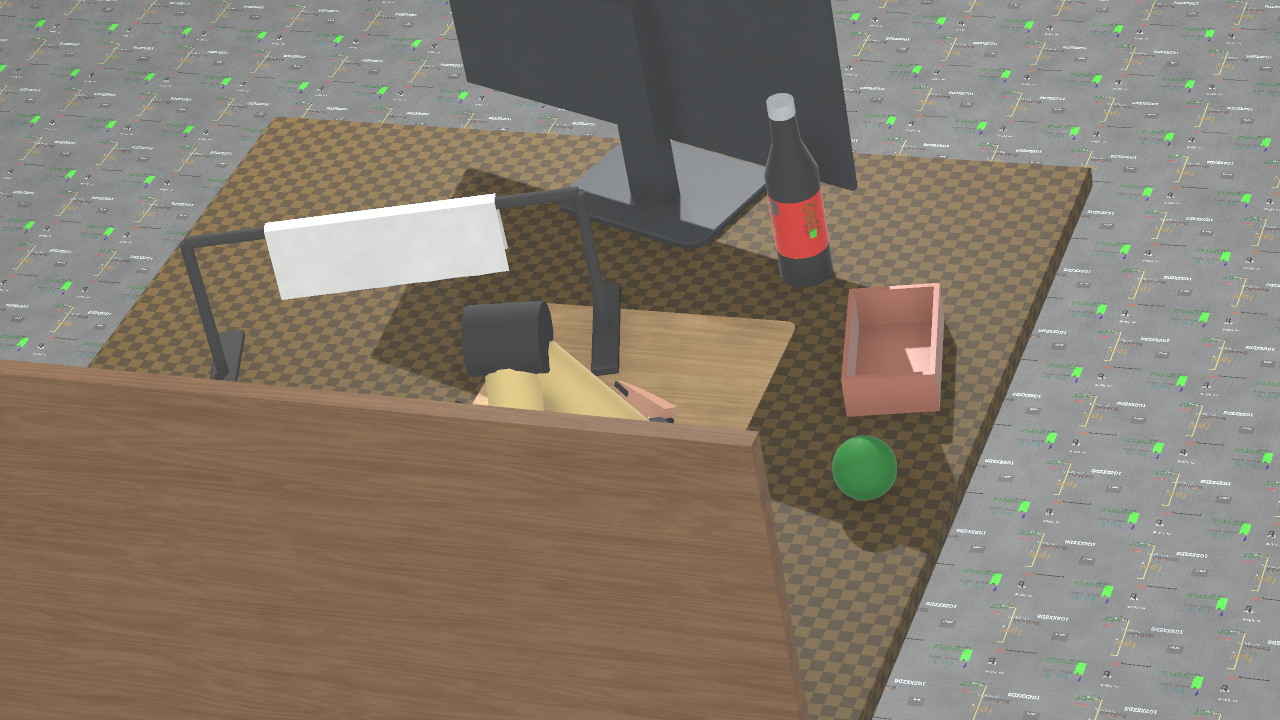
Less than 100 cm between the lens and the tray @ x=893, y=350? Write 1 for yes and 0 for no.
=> 0
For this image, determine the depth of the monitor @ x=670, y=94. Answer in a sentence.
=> The picture puts the monitor @ x=670, y=94 at a depth of 381 cm.
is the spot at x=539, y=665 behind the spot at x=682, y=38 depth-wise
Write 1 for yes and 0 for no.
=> 0
